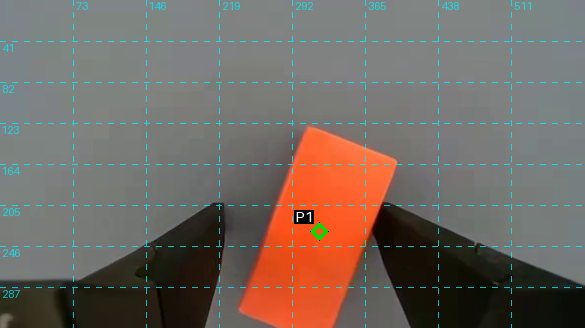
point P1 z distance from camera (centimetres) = 9.0
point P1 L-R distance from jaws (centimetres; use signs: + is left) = -0.4
